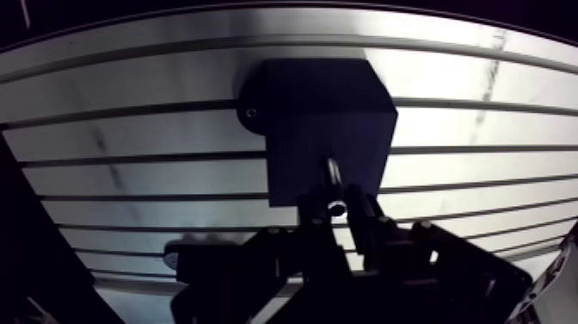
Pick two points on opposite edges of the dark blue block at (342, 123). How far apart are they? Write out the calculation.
Physical size ~ 7.6 cm
Endpoints: (263, 135), (397, 116)
Size in pixels = sqrt((397 - 263)**2 + (135 - 116)**2) = 135 px
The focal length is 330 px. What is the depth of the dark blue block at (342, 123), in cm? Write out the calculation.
Distance from the camera = focal length * physical size / size in pixels = 330 * 7.6 / 135 = 18.6 cm
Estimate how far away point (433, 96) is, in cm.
24.5
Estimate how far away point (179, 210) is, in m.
0.326
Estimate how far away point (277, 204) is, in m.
0.213
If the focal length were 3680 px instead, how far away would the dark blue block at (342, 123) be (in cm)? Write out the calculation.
Distance from the camera = focal length * physical size / size in pixels = 3680 * 7.6 / 135 = 207.2 cm
